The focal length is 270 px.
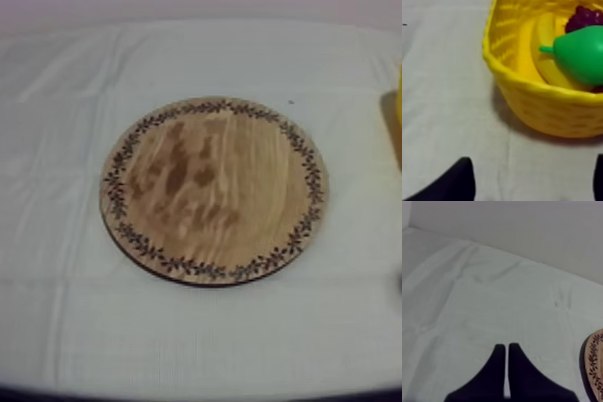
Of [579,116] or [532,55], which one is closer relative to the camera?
[579,116]

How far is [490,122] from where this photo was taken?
0.301 metres

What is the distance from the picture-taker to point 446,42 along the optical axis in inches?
14.63

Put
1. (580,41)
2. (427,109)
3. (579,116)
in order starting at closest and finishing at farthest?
(579,116) → (580,41) → (427,109)

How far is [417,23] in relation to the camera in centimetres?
39.6

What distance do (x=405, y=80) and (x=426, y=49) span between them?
2.16 inches

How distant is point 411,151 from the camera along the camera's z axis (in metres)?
0.286

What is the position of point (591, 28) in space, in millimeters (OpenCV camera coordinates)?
(92, -77, 268)

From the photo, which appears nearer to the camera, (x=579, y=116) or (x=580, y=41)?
(x=579, y=116)

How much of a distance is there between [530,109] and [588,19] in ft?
0.543

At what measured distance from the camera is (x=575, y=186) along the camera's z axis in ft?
0.842

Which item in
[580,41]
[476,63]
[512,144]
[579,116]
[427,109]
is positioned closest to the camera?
[579,116]

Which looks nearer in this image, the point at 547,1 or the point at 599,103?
the point at 599,103

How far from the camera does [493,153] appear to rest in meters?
0.282

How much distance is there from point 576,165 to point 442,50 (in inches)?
9.04

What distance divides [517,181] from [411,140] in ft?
0.416

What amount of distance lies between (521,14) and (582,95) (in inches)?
7.97

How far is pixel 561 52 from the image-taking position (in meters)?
0.280

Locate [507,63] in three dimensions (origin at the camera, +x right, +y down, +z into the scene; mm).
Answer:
(6, -42, 302)

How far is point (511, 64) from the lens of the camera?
0.317 metres

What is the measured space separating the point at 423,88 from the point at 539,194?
0.187 meters

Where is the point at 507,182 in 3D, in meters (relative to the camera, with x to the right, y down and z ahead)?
(0.004, 0.082, 0.264)

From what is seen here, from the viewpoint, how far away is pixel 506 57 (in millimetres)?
293
